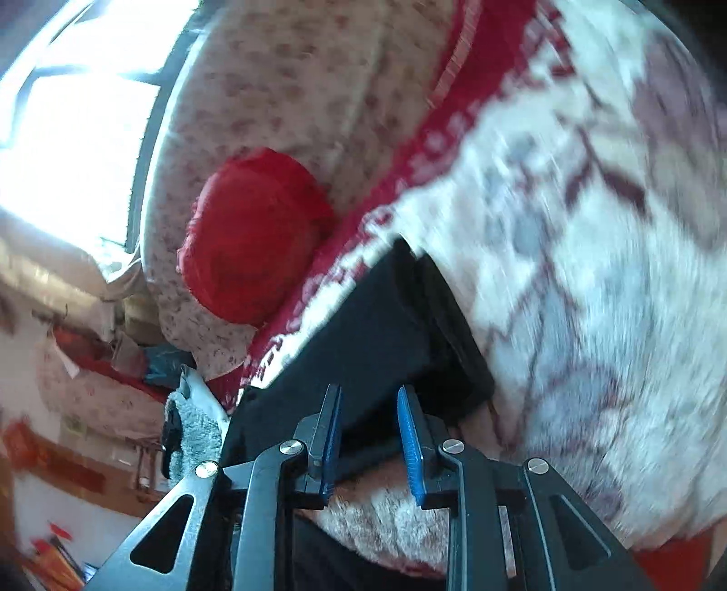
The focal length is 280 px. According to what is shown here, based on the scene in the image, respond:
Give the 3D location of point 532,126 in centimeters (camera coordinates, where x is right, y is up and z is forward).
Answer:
(9.7, 11.1, 11.2)

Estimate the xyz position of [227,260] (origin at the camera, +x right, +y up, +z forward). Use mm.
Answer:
(-277, 116, 509)

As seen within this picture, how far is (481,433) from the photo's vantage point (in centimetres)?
11.7

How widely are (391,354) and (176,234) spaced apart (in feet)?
2.725

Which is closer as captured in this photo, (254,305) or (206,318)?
(254,305)

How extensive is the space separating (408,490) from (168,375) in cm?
128.2

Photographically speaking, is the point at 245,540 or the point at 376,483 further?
the point at 376,483

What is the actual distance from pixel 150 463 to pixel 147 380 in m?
0.579

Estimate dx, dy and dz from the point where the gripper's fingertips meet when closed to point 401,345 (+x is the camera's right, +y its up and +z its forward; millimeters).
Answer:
(18, 23, 11)

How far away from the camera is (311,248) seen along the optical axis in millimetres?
510

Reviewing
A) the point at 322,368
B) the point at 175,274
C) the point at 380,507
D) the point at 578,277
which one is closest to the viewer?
the point at 578,277

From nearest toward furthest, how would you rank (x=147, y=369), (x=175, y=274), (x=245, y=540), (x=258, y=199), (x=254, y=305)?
(x=245, y=540)
(x=258, y=199)
(x=254, y=305)
(x=175, y=274)
(x=147, y=369)

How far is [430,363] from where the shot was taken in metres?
0.123

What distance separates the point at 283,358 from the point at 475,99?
14.94 inches

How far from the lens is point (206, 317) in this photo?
0.868 meters

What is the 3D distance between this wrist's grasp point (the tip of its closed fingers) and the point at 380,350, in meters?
0.031

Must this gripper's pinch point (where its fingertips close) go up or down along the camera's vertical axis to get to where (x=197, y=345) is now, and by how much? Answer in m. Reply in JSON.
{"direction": "down", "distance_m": 0.076}

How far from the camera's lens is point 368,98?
362mm

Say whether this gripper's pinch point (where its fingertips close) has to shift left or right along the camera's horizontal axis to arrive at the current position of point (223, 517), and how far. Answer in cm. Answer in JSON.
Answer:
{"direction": "left", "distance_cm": 4.0}

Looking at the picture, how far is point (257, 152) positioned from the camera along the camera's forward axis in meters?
0.422

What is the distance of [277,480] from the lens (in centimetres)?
6.2

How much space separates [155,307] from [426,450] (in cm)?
138.2

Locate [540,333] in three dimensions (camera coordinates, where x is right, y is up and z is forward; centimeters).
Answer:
(7.4, -0.7, 10.2)

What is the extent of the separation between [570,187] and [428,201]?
0.117m

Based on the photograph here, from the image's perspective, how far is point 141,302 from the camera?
1008 mm

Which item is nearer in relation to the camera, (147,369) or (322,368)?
(322,368)

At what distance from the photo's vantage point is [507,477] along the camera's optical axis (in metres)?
0.064
